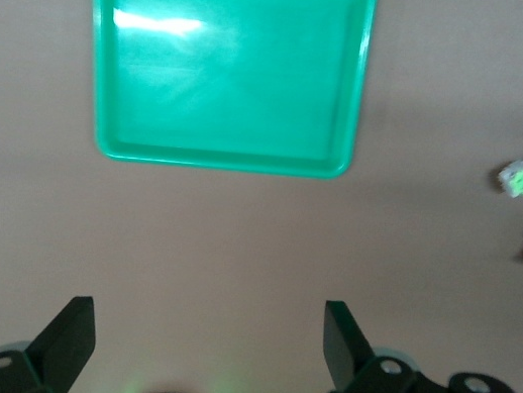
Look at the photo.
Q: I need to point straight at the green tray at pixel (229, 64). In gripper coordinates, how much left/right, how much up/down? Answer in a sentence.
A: It's 0.4 centimeters to the right and 17.5 centimeters up.
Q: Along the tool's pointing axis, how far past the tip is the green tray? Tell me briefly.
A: About 35.8 centimeters along the axis.
